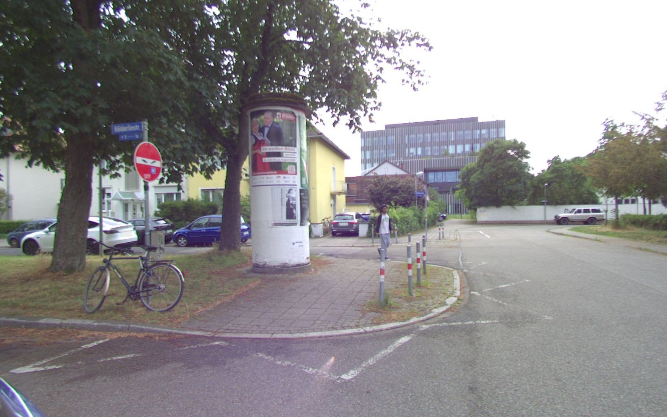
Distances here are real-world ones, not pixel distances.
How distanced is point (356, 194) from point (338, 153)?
1950 cm

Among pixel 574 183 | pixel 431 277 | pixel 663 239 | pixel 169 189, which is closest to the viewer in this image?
pixel 431 277

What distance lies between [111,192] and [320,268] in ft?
90.1

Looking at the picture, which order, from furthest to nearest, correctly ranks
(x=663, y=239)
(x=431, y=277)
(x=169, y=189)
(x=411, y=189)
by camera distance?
(x=411, y=189) → (x=169, y=189) → (x=663, y=239) → (x=431, y=277)

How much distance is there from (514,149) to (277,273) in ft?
142

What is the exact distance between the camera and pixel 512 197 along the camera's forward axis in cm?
4925

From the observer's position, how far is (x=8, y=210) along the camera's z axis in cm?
3350

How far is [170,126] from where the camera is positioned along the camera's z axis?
7617 millimetres

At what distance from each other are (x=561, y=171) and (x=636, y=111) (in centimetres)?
3113

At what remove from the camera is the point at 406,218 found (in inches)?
1043

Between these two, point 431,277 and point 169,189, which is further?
point 169,189

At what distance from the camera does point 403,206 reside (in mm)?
32886

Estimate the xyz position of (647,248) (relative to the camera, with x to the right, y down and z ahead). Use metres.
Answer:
(12.58, 1.54, 15.67)

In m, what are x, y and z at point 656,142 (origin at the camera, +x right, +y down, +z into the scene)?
(15.38, -3.06, 18.67)

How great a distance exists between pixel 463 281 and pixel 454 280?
0.27 metres

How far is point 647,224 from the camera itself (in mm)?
25918

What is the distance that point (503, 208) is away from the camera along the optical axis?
4818 cm

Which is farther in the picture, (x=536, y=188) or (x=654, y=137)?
(x=536, y=188)

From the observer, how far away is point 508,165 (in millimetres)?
44402

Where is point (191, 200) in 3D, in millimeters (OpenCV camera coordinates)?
(-10610, -580, 29727)

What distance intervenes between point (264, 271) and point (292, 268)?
2.05 ft

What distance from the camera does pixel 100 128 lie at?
7132 mm

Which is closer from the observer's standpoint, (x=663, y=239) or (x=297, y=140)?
(x=297, y=140)
